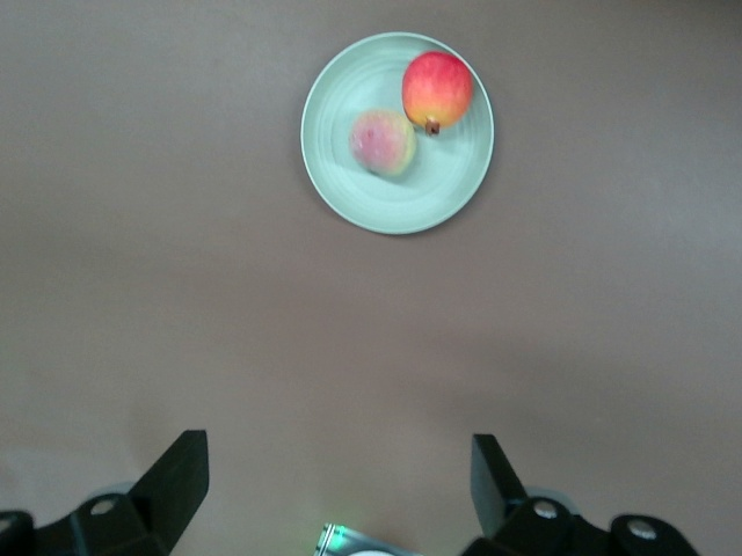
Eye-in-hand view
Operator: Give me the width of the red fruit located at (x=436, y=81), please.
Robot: It measures about 7.9 cm.
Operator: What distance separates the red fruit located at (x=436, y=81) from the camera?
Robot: The depth is 46.0 cm.
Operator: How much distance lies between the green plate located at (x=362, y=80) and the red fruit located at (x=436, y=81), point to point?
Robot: Roughly 11.2 cm in a straight line.
